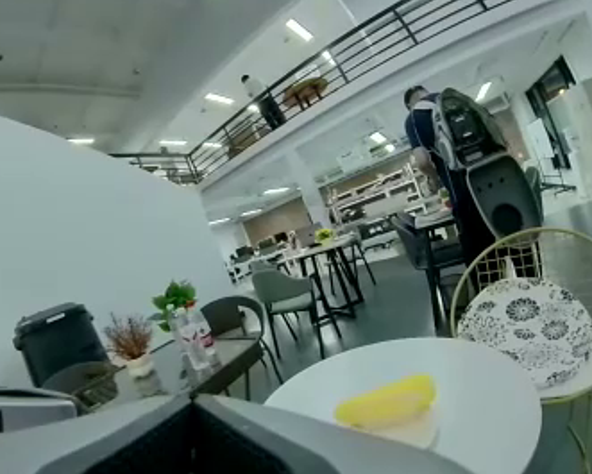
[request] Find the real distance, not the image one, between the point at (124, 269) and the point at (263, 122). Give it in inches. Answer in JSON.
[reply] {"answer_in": 163.3}
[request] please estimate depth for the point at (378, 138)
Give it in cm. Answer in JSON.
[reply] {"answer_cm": 480.4}
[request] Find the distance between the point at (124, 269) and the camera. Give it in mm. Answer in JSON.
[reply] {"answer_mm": 2349}
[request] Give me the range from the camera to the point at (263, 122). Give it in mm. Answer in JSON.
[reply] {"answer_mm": 5347}
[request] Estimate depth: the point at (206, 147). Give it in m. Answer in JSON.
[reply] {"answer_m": 5.944}
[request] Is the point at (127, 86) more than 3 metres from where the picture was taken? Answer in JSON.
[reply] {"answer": true}
